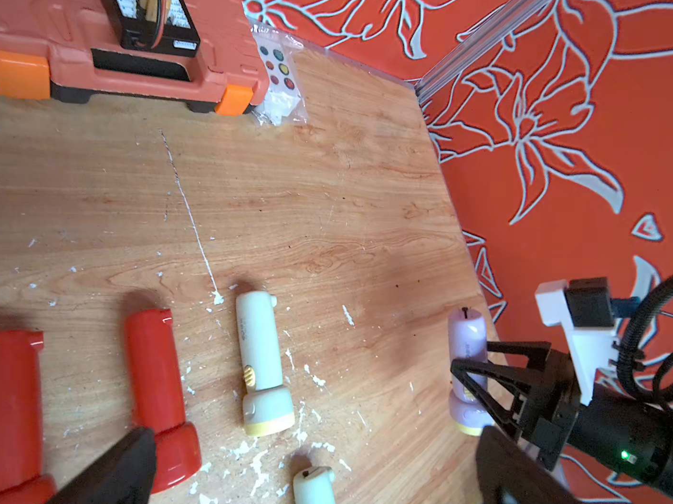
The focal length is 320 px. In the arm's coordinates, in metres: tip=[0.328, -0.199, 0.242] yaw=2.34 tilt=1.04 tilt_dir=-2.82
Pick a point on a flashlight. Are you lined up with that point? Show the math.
Flashlight: pixel (267, 399)
Spot straight below the gripper: (160, 424)
Error right in the picture ≈ 0.083 m
Error up in the picture ≈ 0.017 m
Picture right, in the arm's axes = (cos(yaw), sin(yaw)) = (cos(2.34), sin(2.34)) = (-0.696, 0.718)
Picture up, in the arm's axes = (-sin(yaw), cos(yaw)) = (-0.718, -0.696)
Move = error right · picture right + error up · picture up = 0.083 · (-0.696, 0.718) + 0.017 · (-0.718, -0.696) = (-0.070, 0.048) m
New position = tip + move = (0.328, -0.199) + (-0.070, 0.048) = (0.258, -0.151) m
Distance to move = √((-0.070)² + 0.048²) = 0.085 m
Lined up (within 0.02 m)? 0.085 ≥ 0.02, so no
